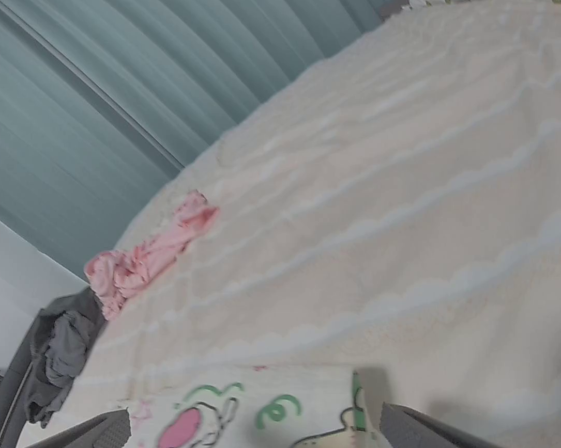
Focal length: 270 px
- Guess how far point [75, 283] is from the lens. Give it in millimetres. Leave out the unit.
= 2006
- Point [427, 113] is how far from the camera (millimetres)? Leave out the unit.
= 272
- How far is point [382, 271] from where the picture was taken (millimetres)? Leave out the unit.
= 173
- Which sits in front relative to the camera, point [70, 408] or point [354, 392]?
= point [354, 392]
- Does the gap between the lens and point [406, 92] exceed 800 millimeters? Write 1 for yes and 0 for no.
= 0
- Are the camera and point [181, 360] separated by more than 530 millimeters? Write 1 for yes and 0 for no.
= 0
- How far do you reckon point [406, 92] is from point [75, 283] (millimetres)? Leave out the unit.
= 2732
